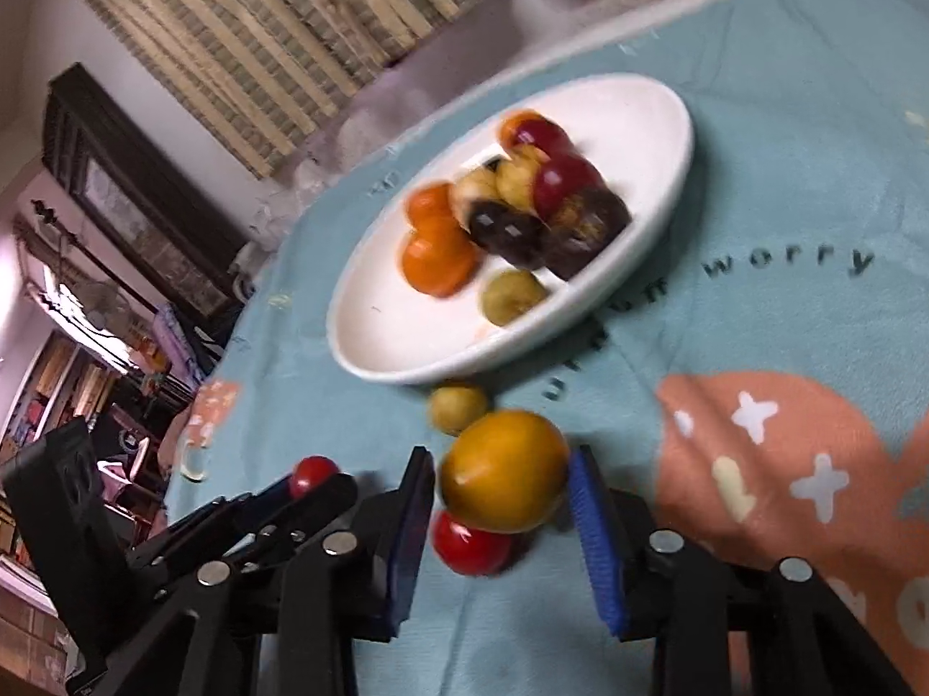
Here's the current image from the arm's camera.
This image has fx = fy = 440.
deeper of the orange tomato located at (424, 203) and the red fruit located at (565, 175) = the orange tomato
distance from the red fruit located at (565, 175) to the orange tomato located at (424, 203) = 0.13 m
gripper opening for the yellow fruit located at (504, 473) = 0.03 m
